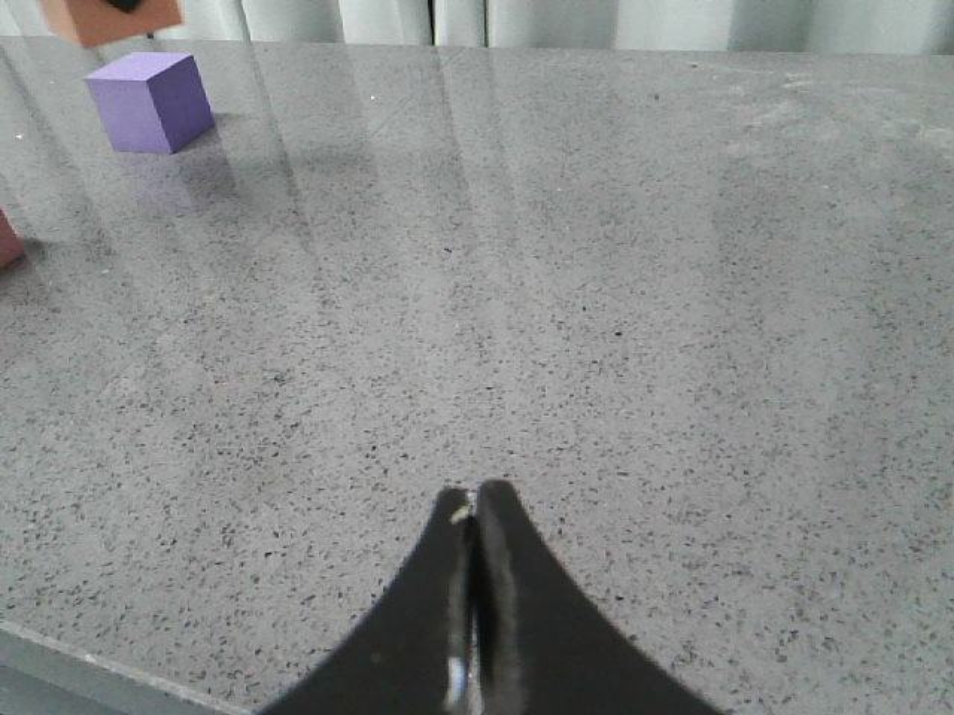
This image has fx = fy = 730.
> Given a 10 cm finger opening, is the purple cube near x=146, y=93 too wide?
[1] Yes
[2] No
[2]
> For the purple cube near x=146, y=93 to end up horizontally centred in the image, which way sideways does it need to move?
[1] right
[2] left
[1]
